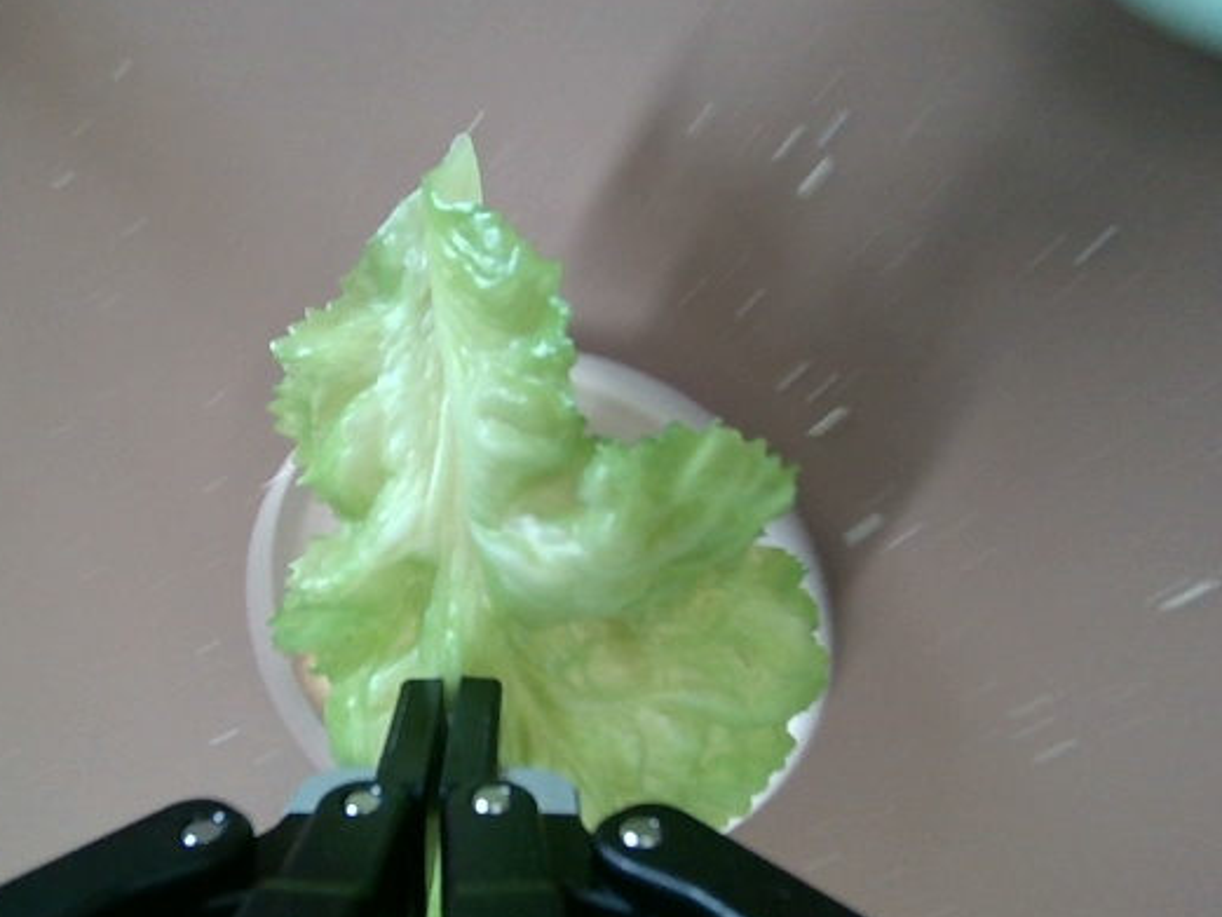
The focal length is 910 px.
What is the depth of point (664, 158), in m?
0.279
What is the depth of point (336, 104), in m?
0.303
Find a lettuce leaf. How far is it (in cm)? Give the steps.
Location: (542, 554)
Opposite edges: (288, 330), (749, 805)
Span in pixels = sqrt((749 - 288)**2 + (805 - 330)**2) = 662 px
Physical span ~ 12.7 cm
Distance from the camera = focal length * physical span / span in pixels = 910 * 12.7 / 662 = 17.5 cm
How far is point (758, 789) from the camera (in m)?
0.171
